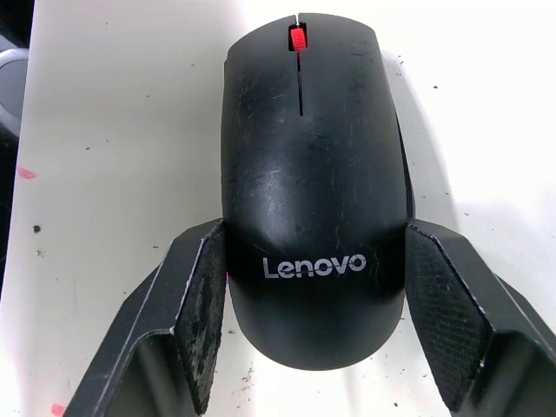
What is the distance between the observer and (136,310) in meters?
0.06

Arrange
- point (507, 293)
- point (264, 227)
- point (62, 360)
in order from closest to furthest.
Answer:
point (507, 293) < point (264, 227) < point (62, 360)

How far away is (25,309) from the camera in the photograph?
0.438 ft

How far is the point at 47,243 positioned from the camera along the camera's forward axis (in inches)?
5.36

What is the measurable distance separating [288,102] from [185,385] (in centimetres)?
7.3

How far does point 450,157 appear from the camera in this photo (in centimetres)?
12.5

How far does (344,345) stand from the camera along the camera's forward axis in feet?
0.29

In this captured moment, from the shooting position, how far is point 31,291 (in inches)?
5.29

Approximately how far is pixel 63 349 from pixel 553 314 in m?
0.18

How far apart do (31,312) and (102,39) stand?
0.12 metres

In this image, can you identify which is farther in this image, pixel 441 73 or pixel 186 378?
pixel 441 73

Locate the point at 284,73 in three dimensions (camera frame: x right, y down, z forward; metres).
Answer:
(0.002, -0.038, 0.099)

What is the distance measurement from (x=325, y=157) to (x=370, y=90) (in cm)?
3.1

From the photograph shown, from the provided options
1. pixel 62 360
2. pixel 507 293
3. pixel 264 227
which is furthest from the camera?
pixel 62 360

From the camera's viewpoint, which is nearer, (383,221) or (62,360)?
(383,221)

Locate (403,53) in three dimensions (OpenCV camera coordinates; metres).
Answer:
(0.050, -0.060, 0.134)

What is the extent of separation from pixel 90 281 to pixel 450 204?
13.8 cm

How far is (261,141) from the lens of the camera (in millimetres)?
95

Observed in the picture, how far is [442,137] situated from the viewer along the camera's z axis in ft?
0.42

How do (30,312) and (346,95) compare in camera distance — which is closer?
(346,95)

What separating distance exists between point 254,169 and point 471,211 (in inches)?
3.23

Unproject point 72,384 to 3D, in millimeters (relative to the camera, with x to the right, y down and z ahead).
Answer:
(-77, 68, 127)

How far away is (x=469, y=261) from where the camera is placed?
0.07m
